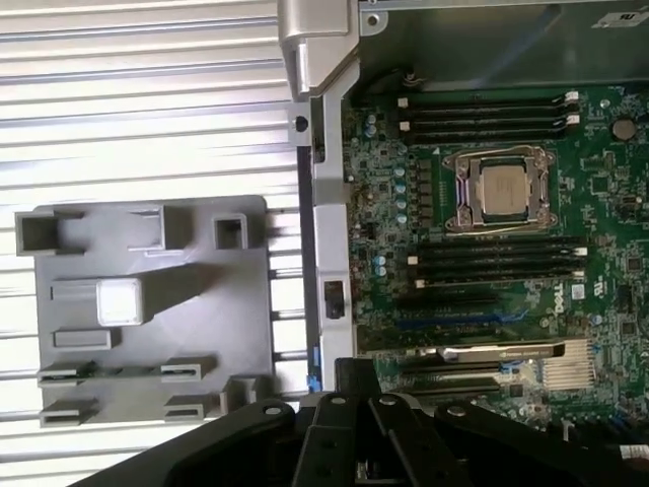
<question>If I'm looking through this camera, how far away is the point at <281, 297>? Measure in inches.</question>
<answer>14.9 in</answer>
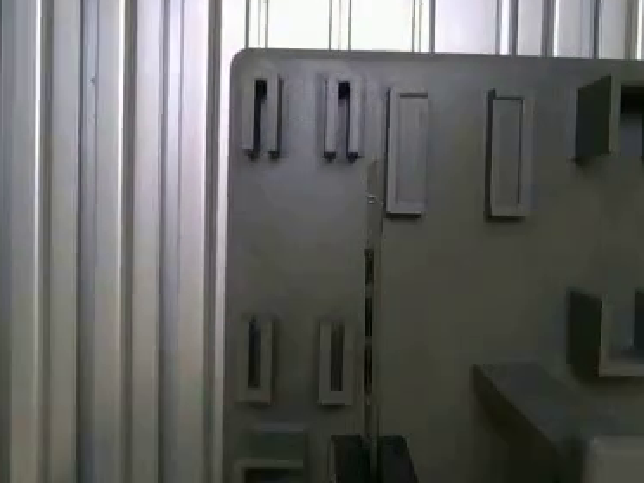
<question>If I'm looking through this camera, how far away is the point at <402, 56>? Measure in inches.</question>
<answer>12.5 in</answer>
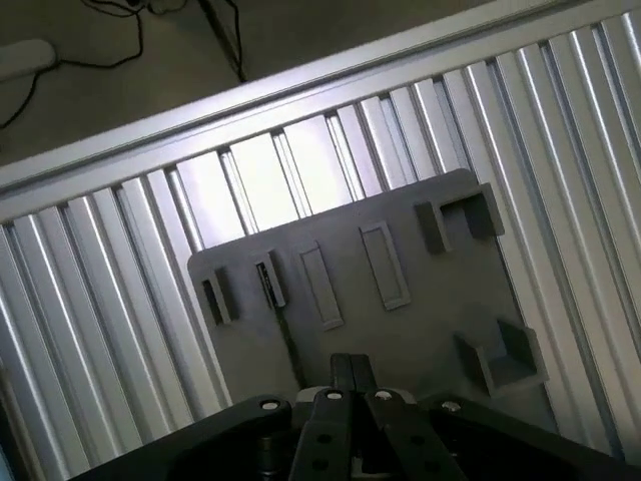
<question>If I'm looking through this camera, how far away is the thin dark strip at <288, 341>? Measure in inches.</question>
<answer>10.7 in</answer>
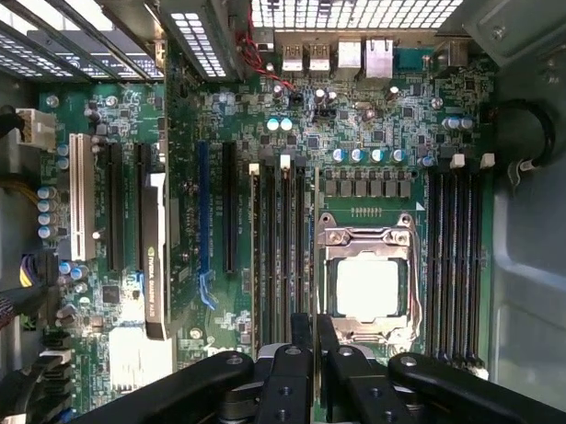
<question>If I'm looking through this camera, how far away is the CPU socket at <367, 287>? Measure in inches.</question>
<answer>9.9 in</answer>
